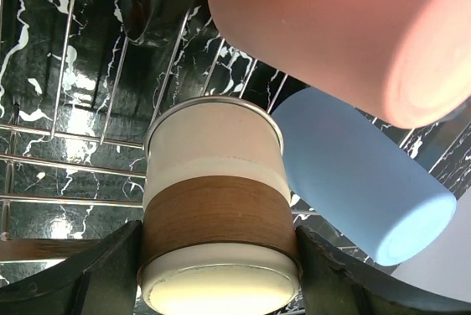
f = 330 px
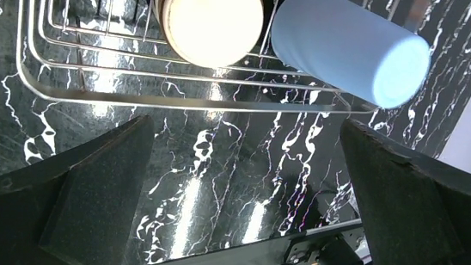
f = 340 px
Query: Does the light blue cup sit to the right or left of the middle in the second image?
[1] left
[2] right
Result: [2] right
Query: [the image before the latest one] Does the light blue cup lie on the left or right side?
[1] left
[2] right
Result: [2] right
